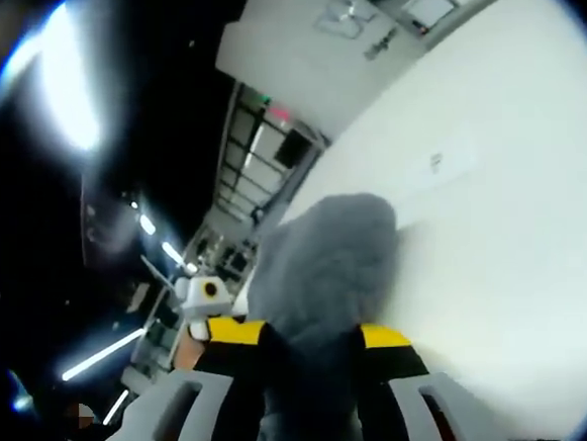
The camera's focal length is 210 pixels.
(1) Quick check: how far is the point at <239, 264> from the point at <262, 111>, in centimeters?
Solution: 317.6 centimeters
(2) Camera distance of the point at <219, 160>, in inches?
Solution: 186.1 inches
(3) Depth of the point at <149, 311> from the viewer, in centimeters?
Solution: 475.5 centimeters
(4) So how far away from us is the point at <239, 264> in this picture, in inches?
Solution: 180.3 inches
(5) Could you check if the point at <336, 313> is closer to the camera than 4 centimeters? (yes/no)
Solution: no
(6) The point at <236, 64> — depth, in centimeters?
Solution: 216.8 centimeters
